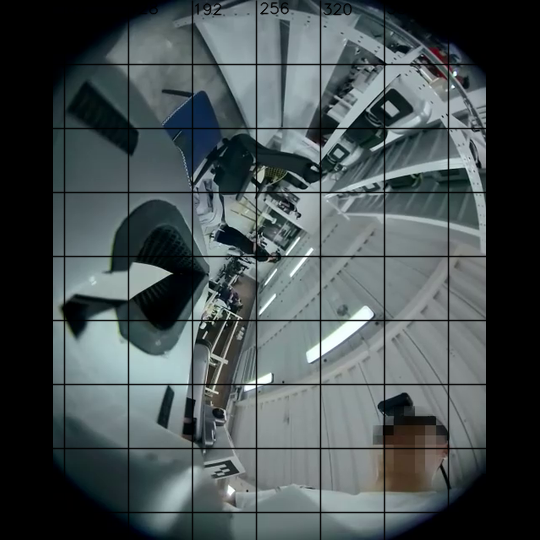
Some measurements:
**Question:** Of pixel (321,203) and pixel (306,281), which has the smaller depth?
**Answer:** Pixel (306,281).

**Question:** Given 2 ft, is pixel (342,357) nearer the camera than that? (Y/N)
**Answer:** N.

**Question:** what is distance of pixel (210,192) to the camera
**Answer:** 1.2 ft.

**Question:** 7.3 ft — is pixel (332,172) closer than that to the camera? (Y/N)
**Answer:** Y.

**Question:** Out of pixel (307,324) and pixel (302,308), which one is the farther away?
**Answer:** Pixel (302,308).

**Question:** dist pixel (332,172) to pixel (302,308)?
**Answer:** 10.1 ft.

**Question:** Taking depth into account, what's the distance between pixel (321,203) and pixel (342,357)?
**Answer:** 16.9 ft.

